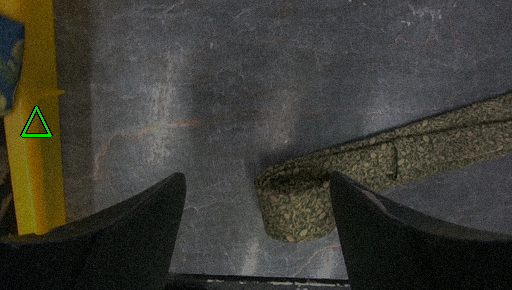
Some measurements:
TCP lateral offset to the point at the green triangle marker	13.3 centimetres to the left
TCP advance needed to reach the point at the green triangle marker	3.1 centimetres
